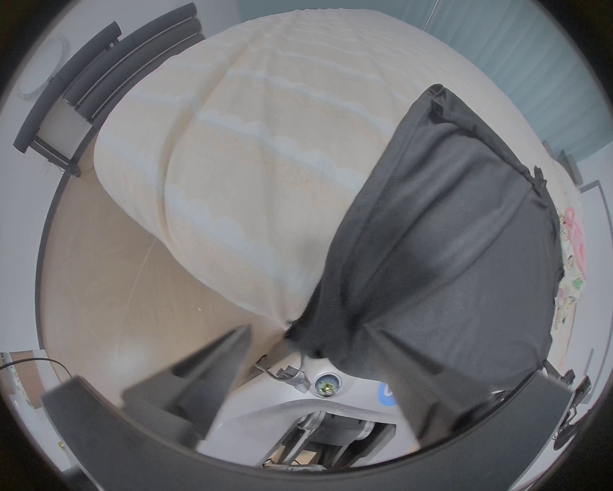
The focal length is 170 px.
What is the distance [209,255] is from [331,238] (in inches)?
3.30

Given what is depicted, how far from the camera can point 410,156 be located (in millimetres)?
117

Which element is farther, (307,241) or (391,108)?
(391,108)

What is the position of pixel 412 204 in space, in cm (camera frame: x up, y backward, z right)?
(3.1, -10.9, 7.9)

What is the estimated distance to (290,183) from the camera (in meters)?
0.11

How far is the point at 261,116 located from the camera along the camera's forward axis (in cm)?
11.4

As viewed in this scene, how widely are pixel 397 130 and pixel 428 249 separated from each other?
0.11 m

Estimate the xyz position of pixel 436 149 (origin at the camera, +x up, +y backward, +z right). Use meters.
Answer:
(0.093, -0.121, 0.127)

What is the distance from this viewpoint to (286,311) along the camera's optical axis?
0.11 metres

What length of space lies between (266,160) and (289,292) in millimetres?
92

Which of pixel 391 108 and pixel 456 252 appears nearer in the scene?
pixel 456 252

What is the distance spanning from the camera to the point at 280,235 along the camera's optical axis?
0.10 m

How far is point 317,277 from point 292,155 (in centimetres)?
8.6

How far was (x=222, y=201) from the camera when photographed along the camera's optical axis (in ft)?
0.33

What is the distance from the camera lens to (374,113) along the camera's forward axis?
0.12 m

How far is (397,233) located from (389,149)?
71 millimetres

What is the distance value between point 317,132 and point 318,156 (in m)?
0.03

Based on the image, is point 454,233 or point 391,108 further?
point 391,108

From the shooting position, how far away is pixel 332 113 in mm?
120

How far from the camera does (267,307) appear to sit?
11.3 cm

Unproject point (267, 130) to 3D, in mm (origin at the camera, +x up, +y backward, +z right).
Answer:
(89, -112, -30)
